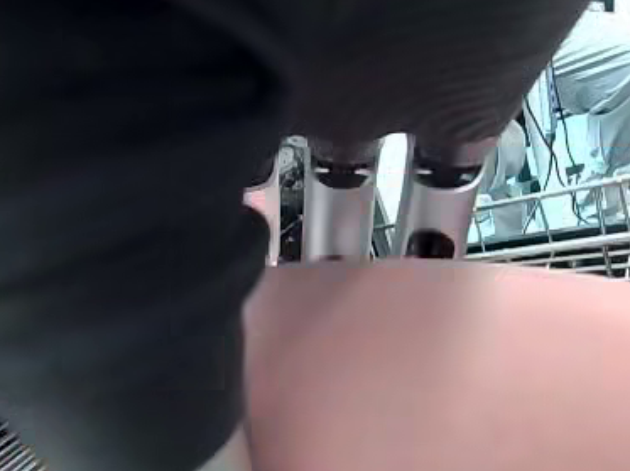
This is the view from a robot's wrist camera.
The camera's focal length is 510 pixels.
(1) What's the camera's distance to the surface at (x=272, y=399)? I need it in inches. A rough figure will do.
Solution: Approximately 4 inches
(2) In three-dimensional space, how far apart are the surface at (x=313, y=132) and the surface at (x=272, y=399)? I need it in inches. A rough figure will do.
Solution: Approximately 2 inches
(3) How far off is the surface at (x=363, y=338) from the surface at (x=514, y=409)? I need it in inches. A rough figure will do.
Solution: Approximately 1 inch
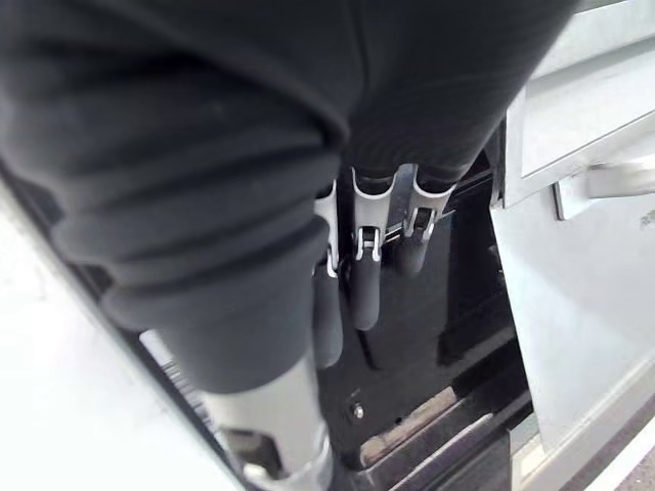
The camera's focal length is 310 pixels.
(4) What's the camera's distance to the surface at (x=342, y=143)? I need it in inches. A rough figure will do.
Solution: Approximately 3 inches
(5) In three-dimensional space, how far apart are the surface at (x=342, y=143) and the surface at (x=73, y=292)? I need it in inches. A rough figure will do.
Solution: Approximately 3 inches
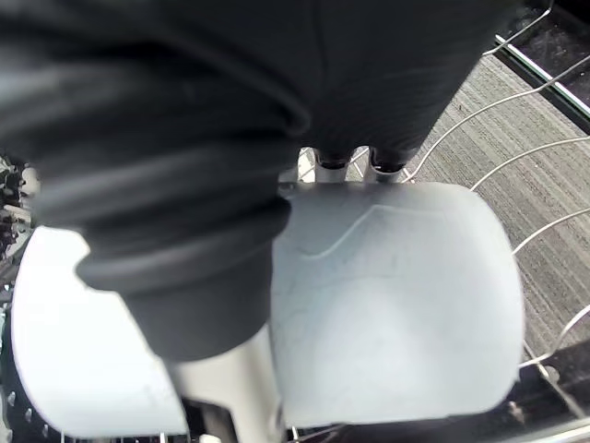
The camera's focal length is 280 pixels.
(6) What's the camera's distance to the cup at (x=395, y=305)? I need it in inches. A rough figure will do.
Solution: Approximately 3 inches
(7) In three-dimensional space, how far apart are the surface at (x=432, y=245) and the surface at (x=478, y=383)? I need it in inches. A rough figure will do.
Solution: Approximately 2 inches
